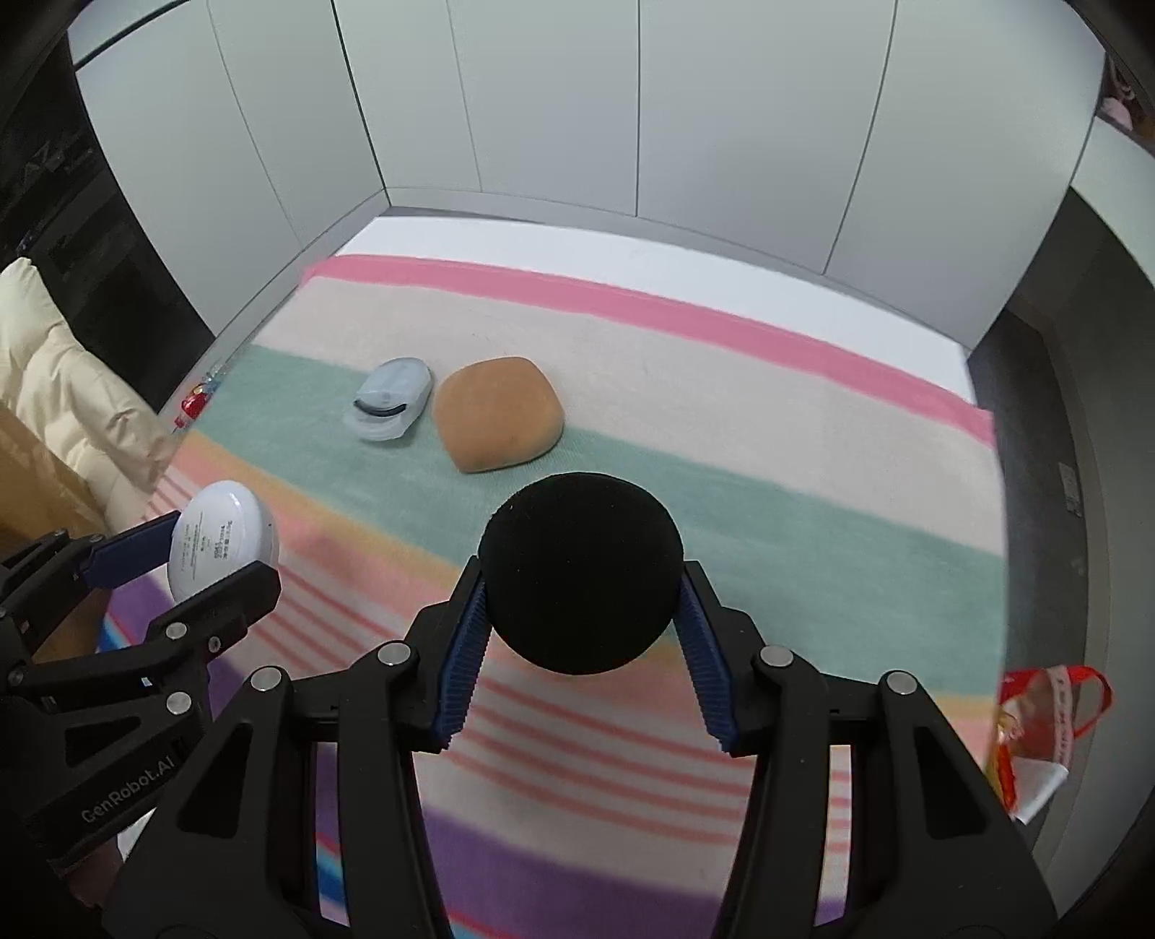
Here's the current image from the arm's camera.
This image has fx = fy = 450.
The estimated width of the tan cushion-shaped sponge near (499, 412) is 2.4 inches.
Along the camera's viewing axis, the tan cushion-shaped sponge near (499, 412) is 8.4 inches out.
